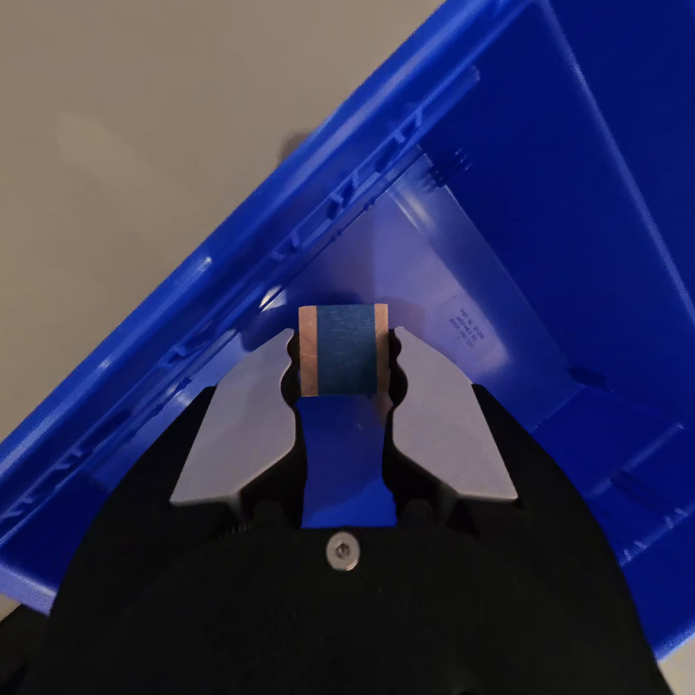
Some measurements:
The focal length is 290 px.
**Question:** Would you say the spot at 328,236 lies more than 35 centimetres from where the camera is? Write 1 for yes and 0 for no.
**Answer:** 0

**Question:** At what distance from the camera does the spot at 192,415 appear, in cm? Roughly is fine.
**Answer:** Somewhere near 8 centimetres.

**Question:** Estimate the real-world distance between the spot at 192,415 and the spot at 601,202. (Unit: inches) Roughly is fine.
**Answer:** Around 6 inches.

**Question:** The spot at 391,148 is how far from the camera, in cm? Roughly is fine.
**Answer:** 9 centimetres or so.

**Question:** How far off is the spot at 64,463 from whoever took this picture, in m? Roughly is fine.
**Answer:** About 0.09 metres.

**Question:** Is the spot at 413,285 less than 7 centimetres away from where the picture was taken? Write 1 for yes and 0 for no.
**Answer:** 0

